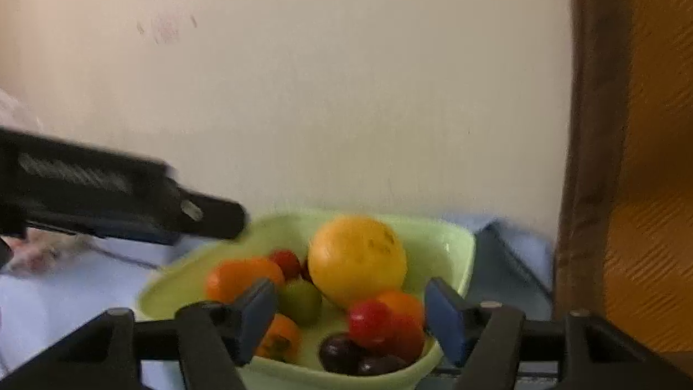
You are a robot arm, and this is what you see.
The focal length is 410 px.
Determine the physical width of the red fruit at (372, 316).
21 mm
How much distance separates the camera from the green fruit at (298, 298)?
257 mm
